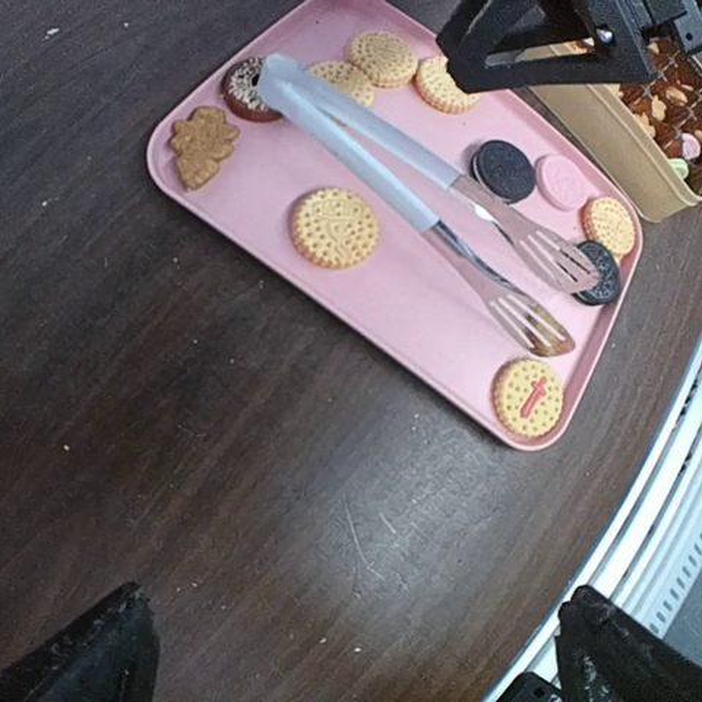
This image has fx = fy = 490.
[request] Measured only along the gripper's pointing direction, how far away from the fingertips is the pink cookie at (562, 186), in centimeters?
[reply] 28.2 centimetres
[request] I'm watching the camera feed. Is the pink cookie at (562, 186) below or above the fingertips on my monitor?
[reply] Above
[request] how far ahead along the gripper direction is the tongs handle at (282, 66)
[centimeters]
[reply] 22.7 centimetres
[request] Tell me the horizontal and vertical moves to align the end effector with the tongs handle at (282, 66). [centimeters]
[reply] Left by 4.3 centimetres / up by 14.1 centimetres
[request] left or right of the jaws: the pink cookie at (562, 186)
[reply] Right
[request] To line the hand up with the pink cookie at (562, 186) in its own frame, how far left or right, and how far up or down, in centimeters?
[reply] Right by 14.8 centimetres / up by 7.4 centimetres
